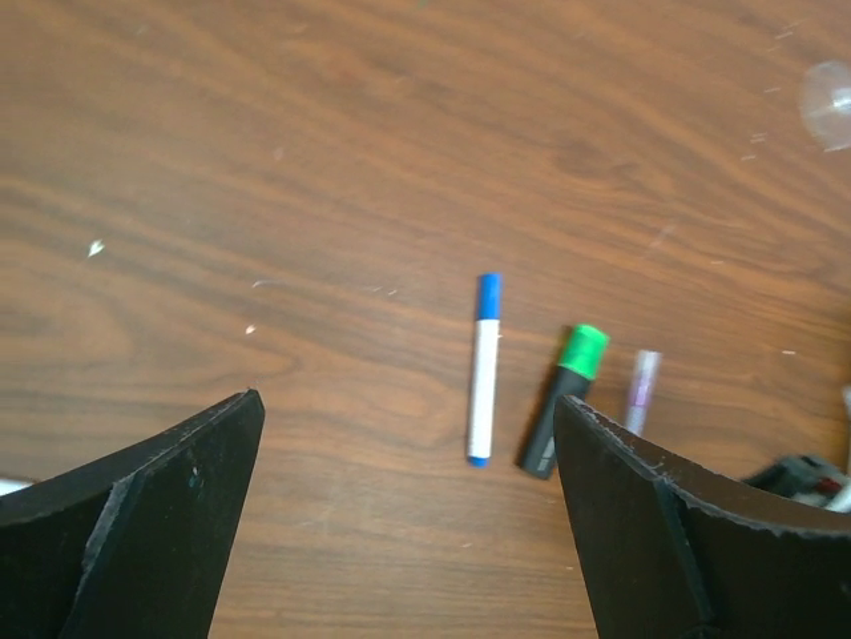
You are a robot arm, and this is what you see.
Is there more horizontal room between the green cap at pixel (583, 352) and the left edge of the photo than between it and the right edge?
yes
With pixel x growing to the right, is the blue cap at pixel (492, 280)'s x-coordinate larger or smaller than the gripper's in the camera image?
larger
